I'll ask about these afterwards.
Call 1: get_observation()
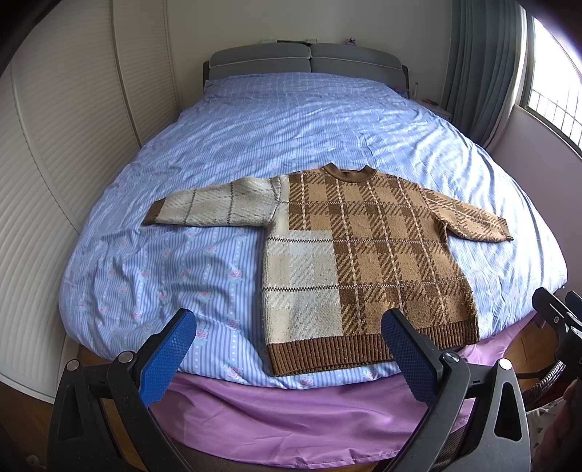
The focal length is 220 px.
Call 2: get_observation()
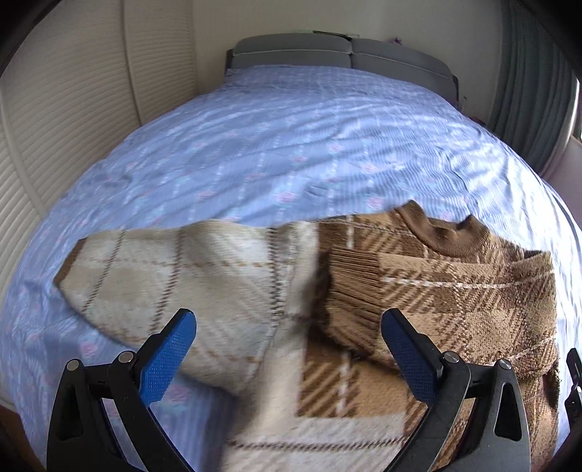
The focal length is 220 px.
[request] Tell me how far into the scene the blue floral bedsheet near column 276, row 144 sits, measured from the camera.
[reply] 34.4 cm
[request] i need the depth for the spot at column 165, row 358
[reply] 7.4 cm
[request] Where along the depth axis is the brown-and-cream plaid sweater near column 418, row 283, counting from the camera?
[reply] 17.3 cm
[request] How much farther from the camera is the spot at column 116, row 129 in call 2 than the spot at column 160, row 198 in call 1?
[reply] 39.8 cm
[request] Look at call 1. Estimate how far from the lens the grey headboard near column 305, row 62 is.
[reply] 143.4 cm
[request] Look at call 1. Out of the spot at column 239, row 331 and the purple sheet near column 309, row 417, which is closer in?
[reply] the purple sheet near column 309, row 417
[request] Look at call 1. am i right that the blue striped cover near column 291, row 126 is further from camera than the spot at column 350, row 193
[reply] yep
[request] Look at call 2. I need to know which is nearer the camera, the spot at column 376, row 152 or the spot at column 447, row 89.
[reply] the spot at column 376, row 152
